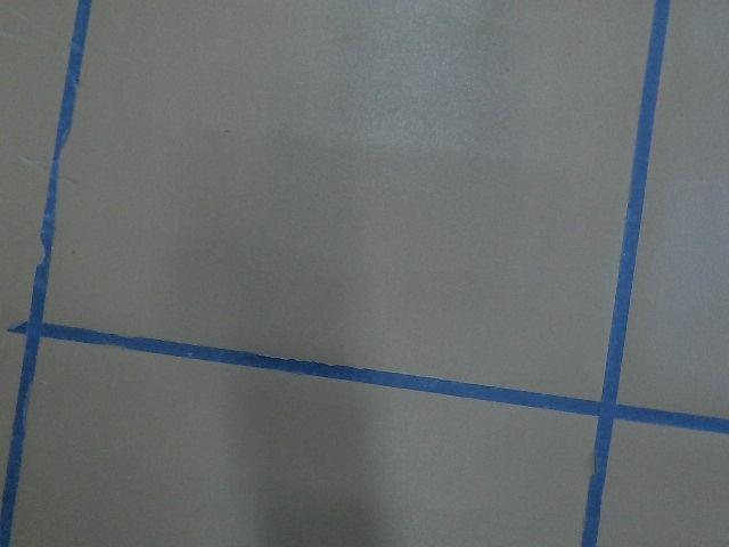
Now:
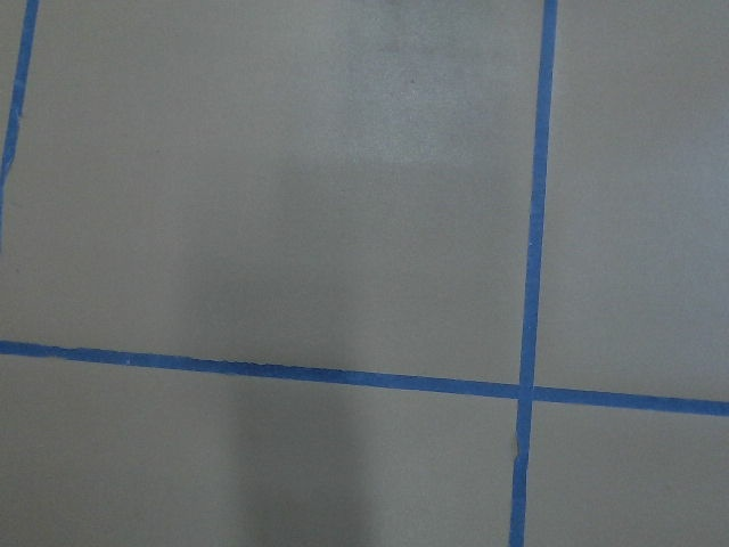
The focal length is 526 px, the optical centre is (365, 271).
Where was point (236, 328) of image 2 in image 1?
[305, 326]
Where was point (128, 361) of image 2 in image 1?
[190, 355]
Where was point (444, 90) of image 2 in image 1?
[542, 81]
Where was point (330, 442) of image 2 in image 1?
[400, 450]
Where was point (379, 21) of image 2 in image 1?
out of view
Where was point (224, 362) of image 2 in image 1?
[292, 361]
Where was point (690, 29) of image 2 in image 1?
out of view
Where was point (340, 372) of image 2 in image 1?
[413, 378]
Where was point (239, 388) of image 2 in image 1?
[307, 388]
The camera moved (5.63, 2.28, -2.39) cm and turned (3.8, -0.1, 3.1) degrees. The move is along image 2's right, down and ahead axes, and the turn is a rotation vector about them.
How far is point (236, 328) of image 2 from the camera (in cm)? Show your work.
Same point in image 1: (305, 326)
Lens distortion: small
With the camera's turn undone = (305, 326) rotated by (-3.8, 0.1, -3.1) degrees = (309, 365)
Disparity in x = 309 − 236 = 73 px
Pixels from centre = 309 − 365 = -56 px
Depth = (focal length × move right − pixels from centre × move ahead) ÷ disparity = (526 × 5.63 − (-56) × (-2.39)) ÷ 73 = (2961.38 − 133.84) ÷ 73 = 2827.54 ÷ 73 = 38.7 cm
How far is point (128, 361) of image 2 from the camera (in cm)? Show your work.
Same point in image 1: (190, 355)
Lens distortion: small
With the camera's turn undone = (190, 355) rotated by (-3.8, 0.1, -3.1) degrees = (194, 401)
Disparity in x = 194 − 128 = 66 px
Pixels from centre = 194 − 365 = -171 px
Depth = (focal length × move right − pixels from centre × move ahead) ÷ disparity = (526 × 5.63 − (-171) × (-2.39)) ÷ 66 = (2961.38 − 408.69) ÷ 66 = 2552.69 ÷ 66 = 38.7 cm
